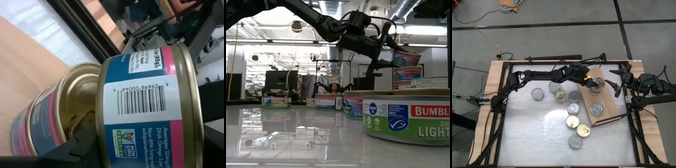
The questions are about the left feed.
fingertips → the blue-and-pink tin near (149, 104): 3.9 centimeters.
